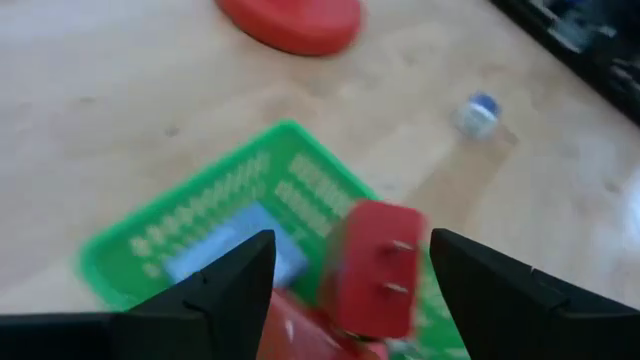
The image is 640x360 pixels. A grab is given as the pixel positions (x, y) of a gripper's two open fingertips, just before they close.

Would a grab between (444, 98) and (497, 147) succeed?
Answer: Yes

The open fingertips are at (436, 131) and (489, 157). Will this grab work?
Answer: No

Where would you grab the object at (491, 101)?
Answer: [[452, 102], [491, 141]]

